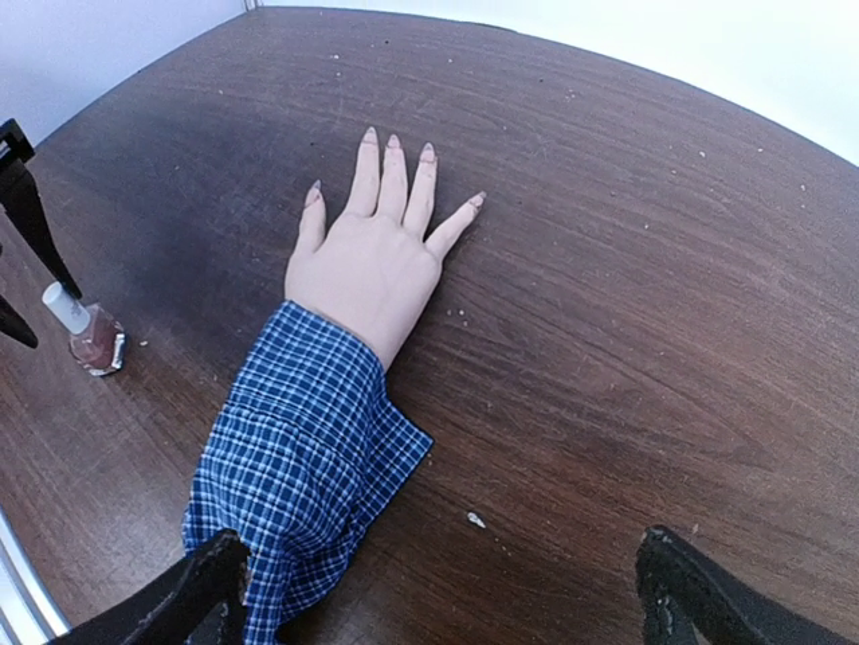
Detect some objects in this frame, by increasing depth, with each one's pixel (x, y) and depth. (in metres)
1. blue plaid cloth: [308, 446], 0.157 m
2. mannequin hand: [373, 274], 0.230 m

